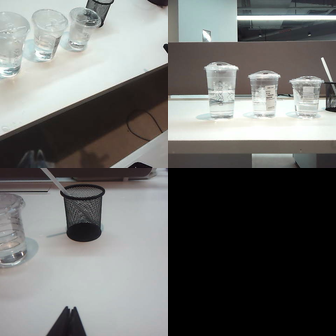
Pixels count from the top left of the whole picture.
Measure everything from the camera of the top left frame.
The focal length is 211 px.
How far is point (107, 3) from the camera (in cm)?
72.5
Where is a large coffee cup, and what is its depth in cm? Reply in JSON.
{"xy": [7, 44], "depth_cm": 47.0}
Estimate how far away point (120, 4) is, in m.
0.947
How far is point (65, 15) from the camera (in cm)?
81.3
